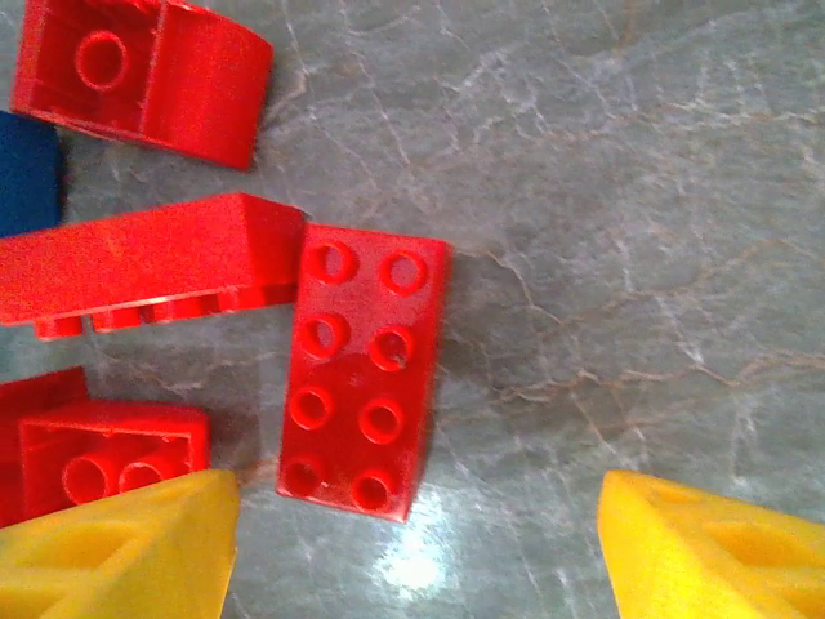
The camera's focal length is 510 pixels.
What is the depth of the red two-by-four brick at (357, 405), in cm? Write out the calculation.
True span ≈ 6.2 cm
Opposite edges: (344, 509), (379, 232)
Apparent span = sqrt((379 - 344)^2 + (509 - 232)^2) = 279 px
Depth = focal length * true span / apparent span = 510 * 6.2 / 279 = 11.3 cm
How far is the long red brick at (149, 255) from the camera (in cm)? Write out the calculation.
True span ≈ 2.4 cm
Opposite edges: (143, 212), (160, 322)
Apparent span = sqrt((160 - 143)^2 + (322 - 212)^2) = 111 px
Depth = focal length * true span / apparent span = 510 * 2.4 / 111 = 11.0 cm
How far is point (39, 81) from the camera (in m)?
0.117
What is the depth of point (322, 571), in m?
0.137
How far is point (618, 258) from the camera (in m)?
0.118
